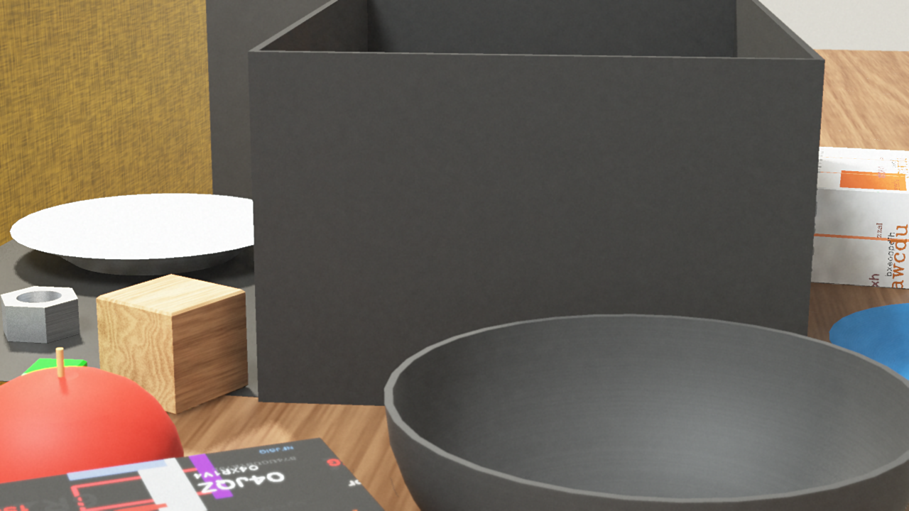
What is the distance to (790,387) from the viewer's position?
62.4cm

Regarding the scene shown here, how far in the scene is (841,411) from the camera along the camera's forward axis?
23.78 inches

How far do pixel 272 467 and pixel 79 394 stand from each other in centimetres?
9.4

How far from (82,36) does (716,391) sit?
1.25 meters

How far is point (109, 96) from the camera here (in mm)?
1832

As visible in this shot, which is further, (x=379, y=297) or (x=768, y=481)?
(x=379, y=297)

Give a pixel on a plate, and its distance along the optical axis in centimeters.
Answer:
(142, 233), 106.5 centimeters

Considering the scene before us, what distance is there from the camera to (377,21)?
108.2 cm

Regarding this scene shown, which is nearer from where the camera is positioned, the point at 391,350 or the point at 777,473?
the point at 777,473

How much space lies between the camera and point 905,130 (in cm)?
148.3

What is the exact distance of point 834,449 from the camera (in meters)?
0.60

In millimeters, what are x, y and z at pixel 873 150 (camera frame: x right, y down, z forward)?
(286, -71, 1065)

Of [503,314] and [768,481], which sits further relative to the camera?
[503,314]

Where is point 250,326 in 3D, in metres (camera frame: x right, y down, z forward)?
(-0.114, 0.040, 0.873)

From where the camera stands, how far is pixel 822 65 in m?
0.69

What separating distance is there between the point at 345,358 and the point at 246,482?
0.889 feet

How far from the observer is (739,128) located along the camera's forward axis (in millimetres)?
704

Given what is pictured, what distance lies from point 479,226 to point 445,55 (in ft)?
0.27
